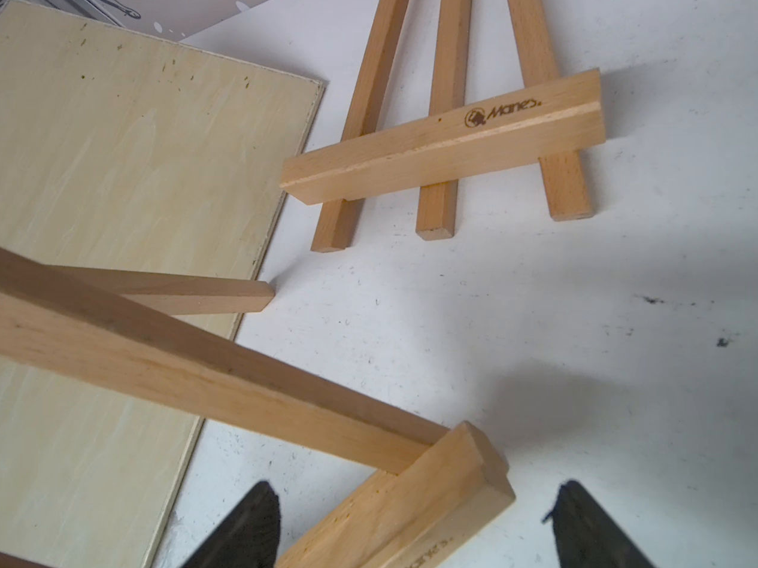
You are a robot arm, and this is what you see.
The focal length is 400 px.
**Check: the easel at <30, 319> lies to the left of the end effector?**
Yep.

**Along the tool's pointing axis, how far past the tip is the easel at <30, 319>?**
0.4 inches.

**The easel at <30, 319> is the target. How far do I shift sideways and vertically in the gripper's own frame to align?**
Left 3.3 inches and up 1.6 inches.

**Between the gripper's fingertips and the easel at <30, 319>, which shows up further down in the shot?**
The gripper's fingertips.

